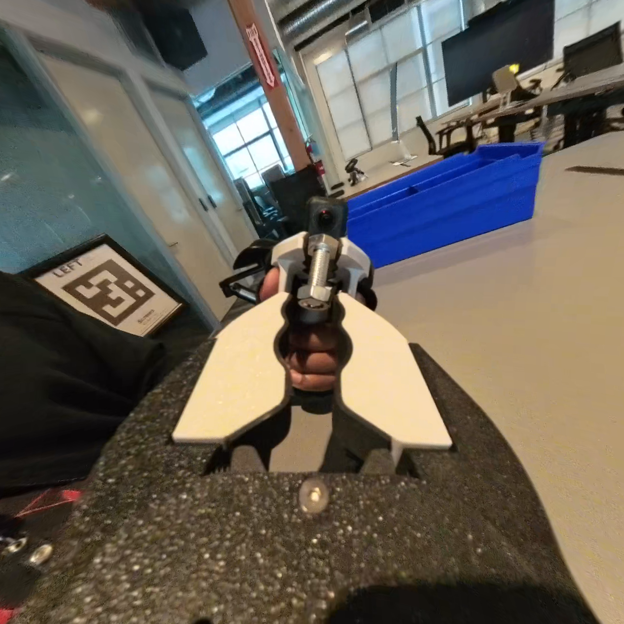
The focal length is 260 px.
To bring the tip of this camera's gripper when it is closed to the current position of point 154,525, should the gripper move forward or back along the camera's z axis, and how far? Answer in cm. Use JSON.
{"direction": "back", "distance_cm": 9.9}

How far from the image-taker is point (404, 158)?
2.149 meters

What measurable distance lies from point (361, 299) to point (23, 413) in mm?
309

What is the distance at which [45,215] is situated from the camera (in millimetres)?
1680

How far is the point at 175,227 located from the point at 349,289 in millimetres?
2964

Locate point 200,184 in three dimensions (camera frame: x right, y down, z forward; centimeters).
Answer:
(-134.7, -153.9, 315.0)

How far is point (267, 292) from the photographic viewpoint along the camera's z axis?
7.28 inches

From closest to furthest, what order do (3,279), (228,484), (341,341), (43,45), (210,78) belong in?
(228,484) < (341,341) < (3,279) < (43,45) < (210,78)

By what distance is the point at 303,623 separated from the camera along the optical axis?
1.41 inches

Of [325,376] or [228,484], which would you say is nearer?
[228,484]

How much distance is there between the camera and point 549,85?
273.1 cm

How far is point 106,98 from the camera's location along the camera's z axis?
228.4 centimetres

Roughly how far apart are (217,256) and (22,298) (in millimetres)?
3124

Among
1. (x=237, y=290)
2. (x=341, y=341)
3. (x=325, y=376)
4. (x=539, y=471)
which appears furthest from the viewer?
(x=237, y=290)

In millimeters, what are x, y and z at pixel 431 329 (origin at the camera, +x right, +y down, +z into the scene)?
(132, 19, 289)

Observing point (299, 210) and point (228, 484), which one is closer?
point (228, 484)

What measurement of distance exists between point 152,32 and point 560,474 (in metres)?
4.920

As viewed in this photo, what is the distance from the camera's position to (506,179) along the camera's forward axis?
0.374m

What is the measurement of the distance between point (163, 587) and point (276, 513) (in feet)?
0.059

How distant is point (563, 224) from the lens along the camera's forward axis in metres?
0.359

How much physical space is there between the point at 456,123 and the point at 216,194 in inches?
134.58

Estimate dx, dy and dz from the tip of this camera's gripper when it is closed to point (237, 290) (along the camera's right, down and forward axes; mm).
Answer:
(-171, -40, 461)

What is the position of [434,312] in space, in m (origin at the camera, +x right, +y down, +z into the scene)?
(0.145, 0.000, 0.311)

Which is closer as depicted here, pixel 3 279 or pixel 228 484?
pixel 228 484

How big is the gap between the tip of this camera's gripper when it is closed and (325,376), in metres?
0.103

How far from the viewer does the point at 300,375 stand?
0.727ft

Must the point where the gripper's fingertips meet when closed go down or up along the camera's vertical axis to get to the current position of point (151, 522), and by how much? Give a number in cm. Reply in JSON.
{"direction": "down", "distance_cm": 4.7}
